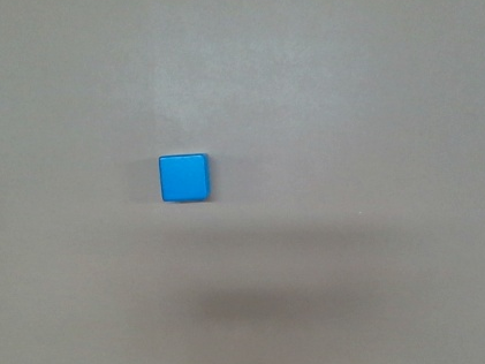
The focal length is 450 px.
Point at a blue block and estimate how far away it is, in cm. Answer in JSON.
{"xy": [184, 173], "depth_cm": 49.0}
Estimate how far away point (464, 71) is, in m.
0.504
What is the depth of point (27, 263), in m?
0.567
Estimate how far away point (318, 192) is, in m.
0.539
